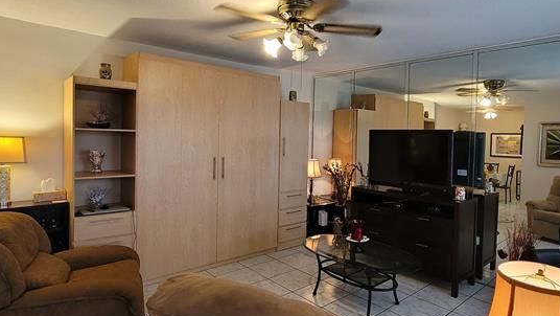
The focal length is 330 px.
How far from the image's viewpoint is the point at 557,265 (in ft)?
7.76

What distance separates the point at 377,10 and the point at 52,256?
3078 mm

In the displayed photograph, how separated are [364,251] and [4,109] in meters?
3.51

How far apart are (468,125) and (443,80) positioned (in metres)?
0.65

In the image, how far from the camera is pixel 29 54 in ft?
10.7

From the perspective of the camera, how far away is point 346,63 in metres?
4.31

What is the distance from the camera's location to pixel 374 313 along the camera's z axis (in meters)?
2.81

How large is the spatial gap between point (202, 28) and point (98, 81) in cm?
106

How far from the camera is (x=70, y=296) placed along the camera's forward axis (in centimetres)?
216

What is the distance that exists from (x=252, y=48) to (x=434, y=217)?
8.92 feet

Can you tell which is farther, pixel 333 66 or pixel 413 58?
pixel 333 66

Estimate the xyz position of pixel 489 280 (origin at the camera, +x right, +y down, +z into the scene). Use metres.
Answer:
(2.28, 1.33, 3.34)

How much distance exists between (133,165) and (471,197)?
3515 millimetres

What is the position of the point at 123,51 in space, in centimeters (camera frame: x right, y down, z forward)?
(-165, -115, 368)

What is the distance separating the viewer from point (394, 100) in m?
4.28

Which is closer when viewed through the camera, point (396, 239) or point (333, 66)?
point (396, 239)

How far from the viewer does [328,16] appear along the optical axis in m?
2.61

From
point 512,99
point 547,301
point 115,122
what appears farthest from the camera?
point 115,122

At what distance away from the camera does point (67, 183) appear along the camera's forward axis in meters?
3.37

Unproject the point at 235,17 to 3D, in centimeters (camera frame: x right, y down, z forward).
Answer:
(-36, -119, 277)

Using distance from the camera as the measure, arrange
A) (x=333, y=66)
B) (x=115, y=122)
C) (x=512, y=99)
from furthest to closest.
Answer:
1. (x=333, y=66)
2. (x=115, y=122)
3. (x=512, y=99)

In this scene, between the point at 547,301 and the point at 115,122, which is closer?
the point at 547,301

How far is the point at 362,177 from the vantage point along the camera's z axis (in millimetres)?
4746
